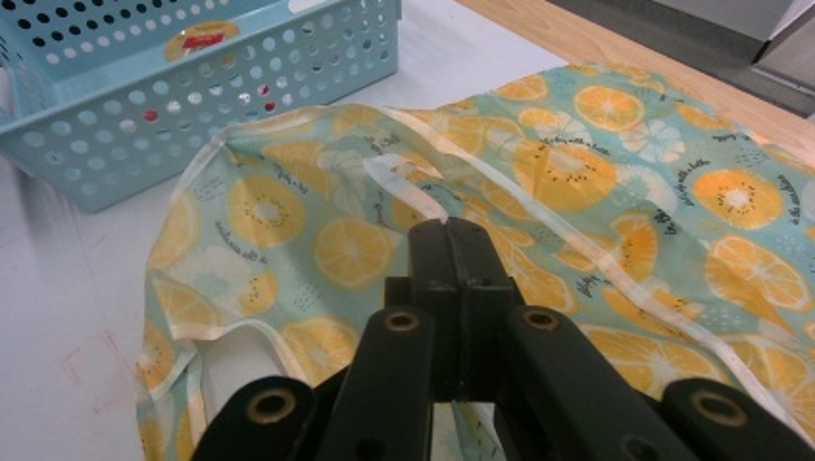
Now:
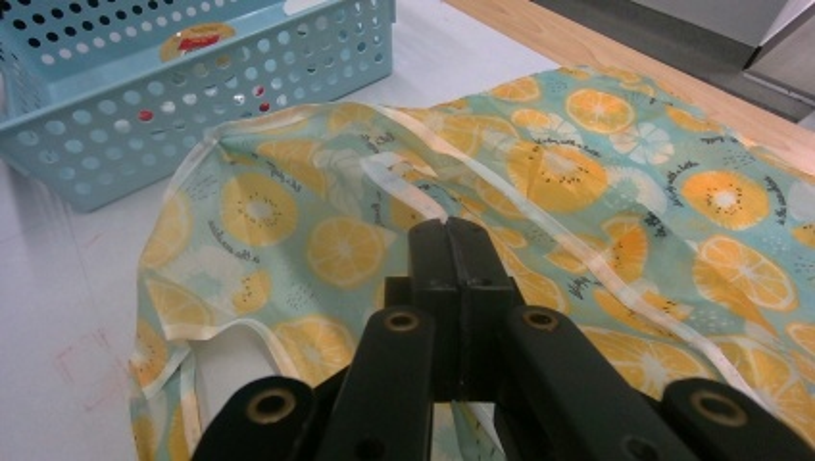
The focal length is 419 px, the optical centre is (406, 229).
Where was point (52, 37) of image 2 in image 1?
[57, 36]
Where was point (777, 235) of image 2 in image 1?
[791, 235]
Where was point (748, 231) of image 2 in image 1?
[761, 231]
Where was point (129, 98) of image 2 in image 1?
[134, 98]
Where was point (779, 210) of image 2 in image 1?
[793, 209]
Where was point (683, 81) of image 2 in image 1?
[693, 78]
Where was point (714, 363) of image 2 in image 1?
[725, 363]
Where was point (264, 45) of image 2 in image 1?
[269, 43]
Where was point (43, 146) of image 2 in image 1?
[49, 147]
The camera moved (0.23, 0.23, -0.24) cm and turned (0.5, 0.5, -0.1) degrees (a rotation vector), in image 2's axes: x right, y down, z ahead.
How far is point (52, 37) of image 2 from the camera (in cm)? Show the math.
Same point in image 1: (57, 36)
Lens distortion: small
With the camera's turn undone = (57, 36) rotated by (-0.5, -0.5, 0.1) degrees = (53, 38)
Parallax in x = 53 − 52 = 1 px, too small to triangulate
Depth by eye ≈ 37.6 cm
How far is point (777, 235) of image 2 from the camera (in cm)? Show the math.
Same point in image 1: (791, 235)
Lens distortion: small
With the camera's turn undone = (791, 235) rotated by (-0.5, -0.5, 0.1) degrees = (784, 239)
Parallax in x = 784 − 777 = 7 px, too small to triangulate
Depth by eye ≈ 24.4 cm
